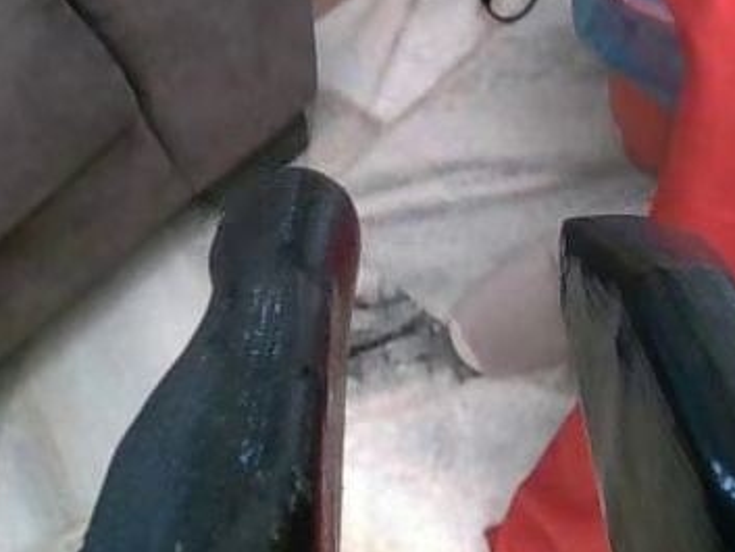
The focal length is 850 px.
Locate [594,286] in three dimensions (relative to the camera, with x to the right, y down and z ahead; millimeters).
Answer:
(24, 1, 88)

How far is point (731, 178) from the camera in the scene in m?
0.323

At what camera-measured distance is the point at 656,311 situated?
0.234 feet

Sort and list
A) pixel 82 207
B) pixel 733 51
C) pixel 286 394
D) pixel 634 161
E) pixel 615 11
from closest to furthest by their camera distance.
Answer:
pixel 286 394, pixel 733 51, pixel 615 11, pixel 82 207, pixel 634 161

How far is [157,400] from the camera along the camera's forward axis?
0.067 metres

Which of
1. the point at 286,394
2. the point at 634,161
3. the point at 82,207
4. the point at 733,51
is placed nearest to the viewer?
the point at 286,394

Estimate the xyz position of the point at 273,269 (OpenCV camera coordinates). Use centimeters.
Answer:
(-0.9, -0.1, 7.9)

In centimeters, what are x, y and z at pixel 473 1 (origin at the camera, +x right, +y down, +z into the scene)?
(12.8, -33.0, 98.9)

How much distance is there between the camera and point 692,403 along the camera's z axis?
0.210 feet

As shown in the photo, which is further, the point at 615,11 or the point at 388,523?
the point at 388,523

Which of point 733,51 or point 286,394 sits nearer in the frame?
point 286,394

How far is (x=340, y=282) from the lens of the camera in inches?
3.50

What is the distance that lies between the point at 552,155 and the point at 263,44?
0.319m

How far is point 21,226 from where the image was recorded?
2.297 ft

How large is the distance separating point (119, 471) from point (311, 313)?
2.0cm

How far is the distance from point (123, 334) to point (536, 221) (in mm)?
427

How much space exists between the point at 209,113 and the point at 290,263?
27.77 inches

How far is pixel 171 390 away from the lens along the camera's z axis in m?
0.067

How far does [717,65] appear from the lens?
0.306 m

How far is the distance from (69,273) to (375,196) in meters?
0.309

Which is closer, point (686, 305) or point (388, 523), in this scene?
point (686, 305)

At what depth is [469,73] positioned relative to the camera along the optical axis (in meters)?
0.936

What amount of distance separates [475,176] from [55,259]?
1.353ft
